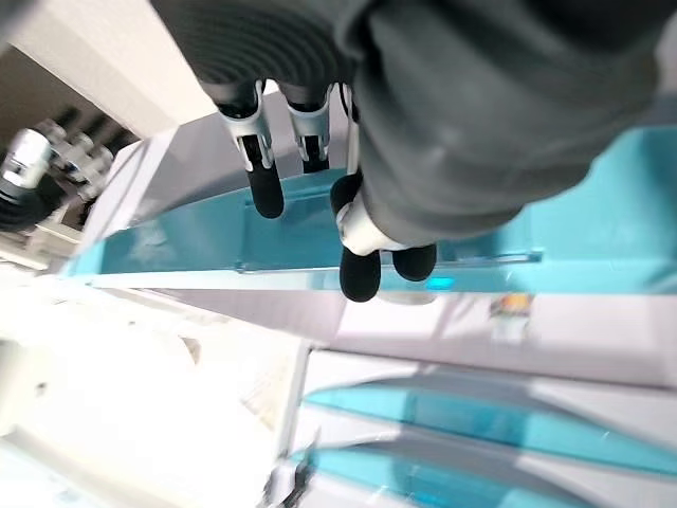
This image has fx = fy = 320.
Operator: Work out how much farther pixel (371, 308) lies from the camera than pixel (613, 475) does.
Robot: approx. 21.4 centimeters
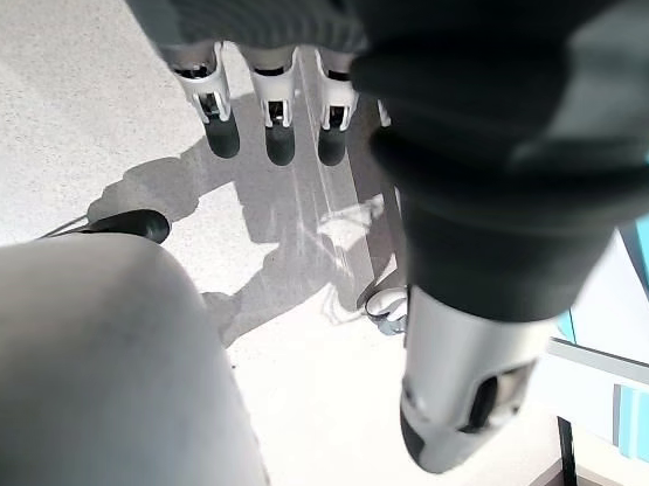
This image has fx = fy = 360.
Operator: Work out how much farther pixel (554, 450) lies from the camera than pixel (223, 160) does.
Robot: approx. 62.1 centimeters
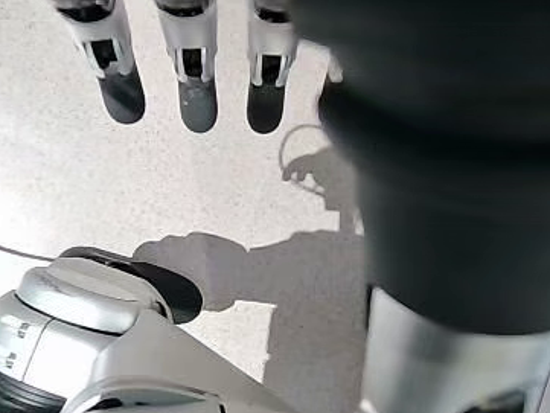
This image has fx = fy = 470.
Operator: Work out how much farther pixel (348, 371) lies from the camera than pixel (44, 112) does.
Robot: approx. 11.9 centimeters
